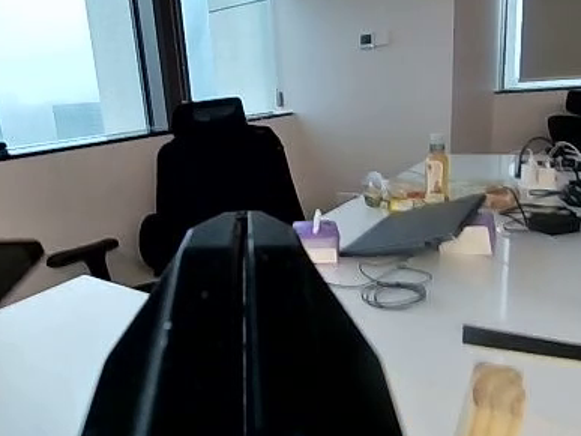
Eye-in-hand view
The point at (530, 154) sits 1373 millimeters from the camera.
Along the camera's viewing axis, the point at (506, 292) is 781 millimeters out.
Relative to the camera, the point at (472, 245) sits at a depth of 925 millimeters.
